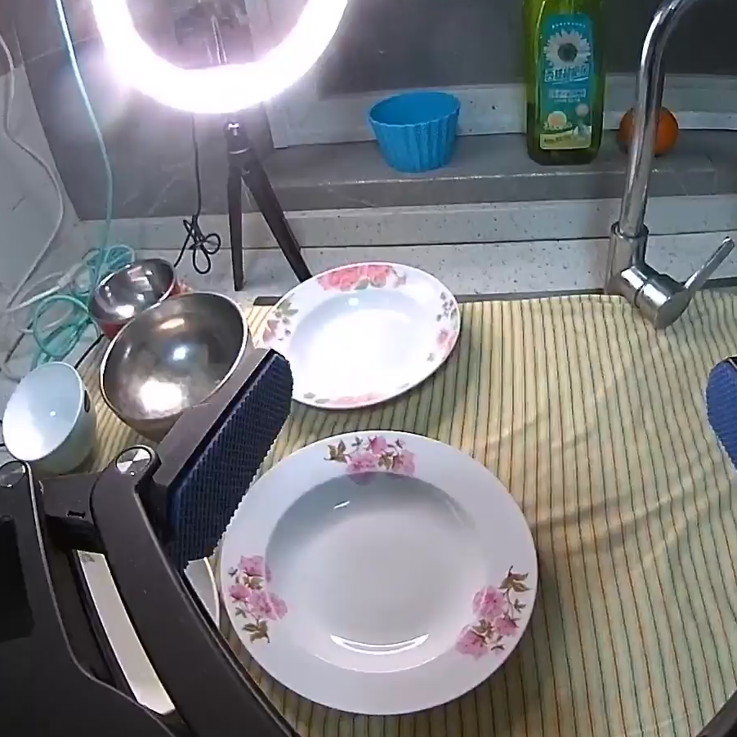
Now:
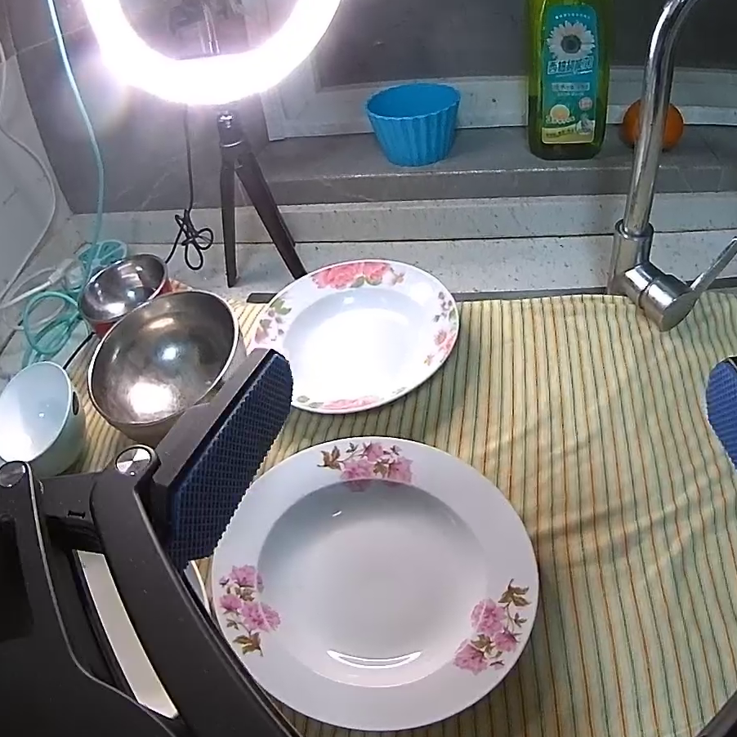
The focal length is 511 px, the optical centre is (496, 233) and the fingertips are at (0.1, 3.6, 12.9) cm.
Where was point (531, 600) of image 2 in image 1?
[531, 587]
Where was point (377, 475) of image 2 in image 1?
[381, 468]
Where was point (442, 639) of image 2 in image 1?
[444, 625]
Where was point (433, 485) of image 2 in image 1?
[436, 477]
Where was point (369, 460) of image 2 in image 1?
[374, 453]
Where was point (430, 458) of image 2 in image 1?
[432, 451]
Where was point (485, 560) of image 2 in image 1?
[486, 548]
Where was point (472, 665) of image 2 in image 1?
[473, 650]
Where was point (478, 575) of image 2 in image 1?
[479, 563]
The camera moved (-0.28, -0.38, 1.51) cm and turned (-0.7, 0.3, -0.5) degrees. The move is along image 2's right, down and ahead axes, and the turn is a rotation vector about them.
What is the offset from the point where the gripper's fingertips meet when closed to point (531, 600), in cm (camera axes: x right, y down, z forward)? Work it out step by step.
Match in image 1: (531, 587)
Lens distortion: too large to triangulate
Depth by eye ≈ 22.9 cm
Right of the camera ≈ 1.9 cm
Down from the camera ≈ 20.4 cm
From the fingertips = (right, down, depth) - fingertips = (1.9, 20.4, 22.9) - (0.1, 3.6, 12.9) = (1.8, 16.8, 10.0) cm
If I closed now, would that point be between the fingertips? no
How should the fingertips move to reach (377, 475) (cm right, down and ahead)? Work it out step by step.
Match in image 1: (381, 468)
Lens distortion: too large to triangulate
Depth by eye ≈ 29.8 cm
Right of the camera ≈ -7.8 cm
Down from the camera ≈ 15.7 cm
From the fingertips = (right, down, depth) - fingertips = (-7.8, 15.7, 29.8) - (0.1, 3.6, 12.9) = (-7.9, 12.1, 16.9) cm
If I closed now, would that point be between the fingertips? no
